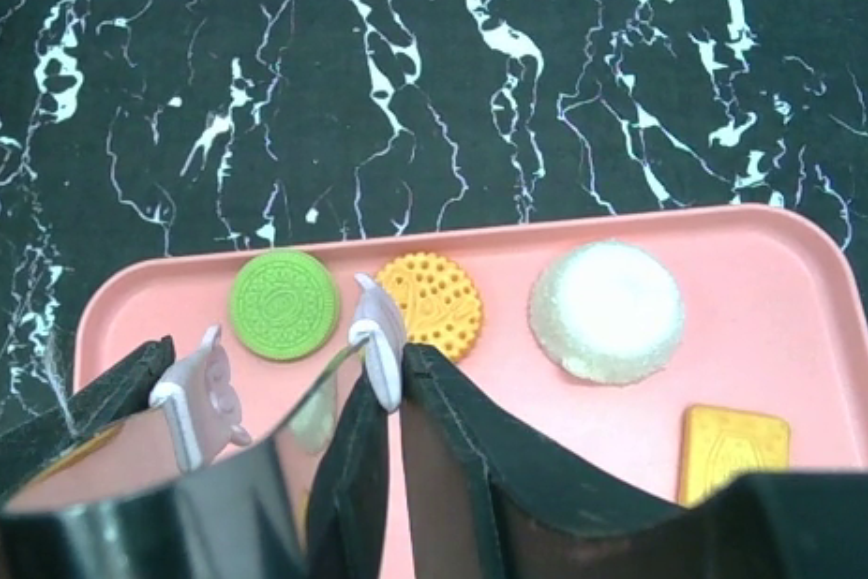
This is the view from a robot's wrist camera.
If the gripper pushed the yellow dotted biscuit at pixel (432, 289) sideways away from itself, which way would the yellow dotted biscuit slide, right or left, from the camera's view?
Right.

Dragging the round green pastry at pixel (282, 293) to the left in the image: toward the centre or away from the centre?
Away from the centre.

To start with the leftmost of the two items in the image, which should the arm pick up, the round green pastry or the yellow dotted biscuit?
The round green pastry.

